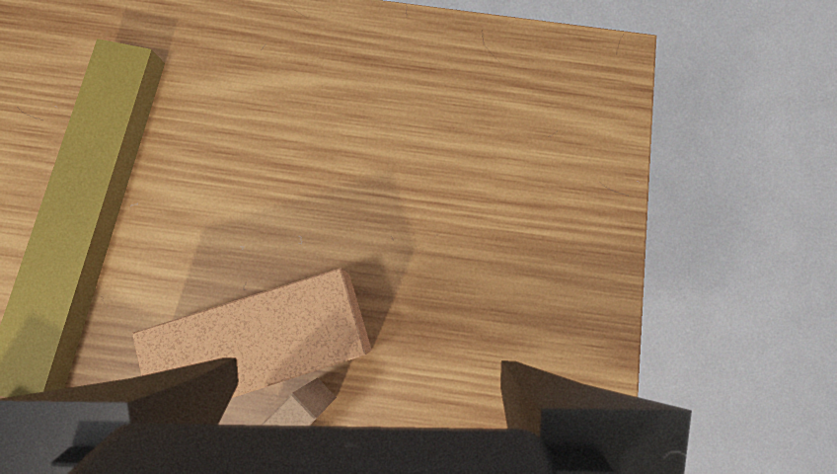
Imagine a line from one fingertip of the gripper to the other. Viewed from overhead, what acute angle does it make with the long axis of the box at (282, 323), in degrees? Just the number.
18
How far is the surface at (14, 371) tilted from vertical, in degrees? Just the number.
90
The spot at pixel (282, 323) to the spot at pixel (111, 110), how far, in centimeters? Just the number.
15.4
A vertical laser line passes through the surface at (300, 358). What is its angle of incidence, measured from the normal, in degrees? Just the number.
0
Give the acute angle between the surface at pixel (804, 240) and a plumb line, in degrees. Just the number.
90
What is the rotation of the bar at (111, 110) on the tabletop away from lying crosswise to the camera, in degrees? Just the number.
79
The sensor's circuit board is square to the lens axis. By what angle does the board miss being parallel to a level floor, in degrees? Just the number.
10
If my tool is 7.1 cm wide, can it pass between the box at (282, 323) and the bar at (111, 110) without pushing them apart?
no
